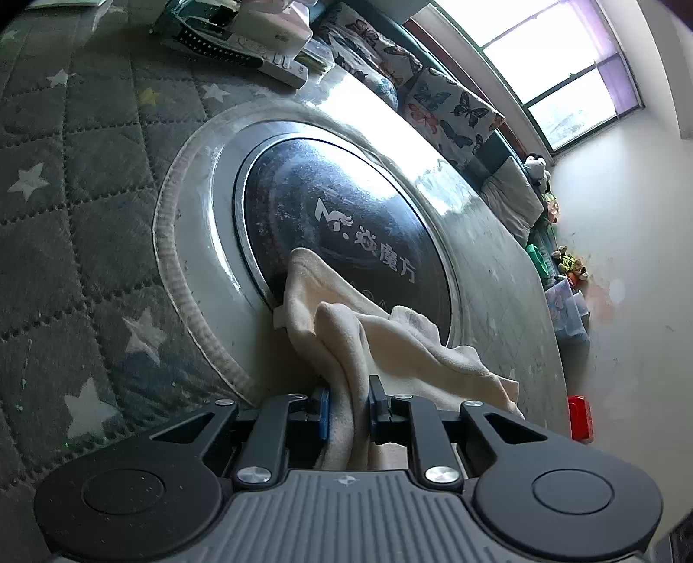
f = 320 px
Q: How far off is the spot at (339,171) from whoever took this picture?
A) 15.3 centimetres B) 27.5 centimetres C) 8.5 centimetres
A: B)
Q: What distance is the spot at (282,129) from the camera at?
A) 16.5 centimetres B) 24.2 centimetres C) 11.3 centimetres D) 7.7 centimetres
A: B)
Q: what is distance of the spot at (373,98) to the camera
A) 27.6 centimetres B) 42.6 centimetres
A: B)
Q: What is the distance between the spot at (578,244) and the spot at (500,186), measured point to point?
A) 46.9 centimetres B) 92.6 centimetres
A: B)
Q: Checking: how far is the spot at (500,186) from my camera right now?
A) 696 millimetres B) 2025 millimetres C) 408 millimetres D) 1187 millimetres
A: B)
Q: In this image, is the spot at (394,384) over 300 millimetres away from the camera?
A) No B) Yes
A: A)
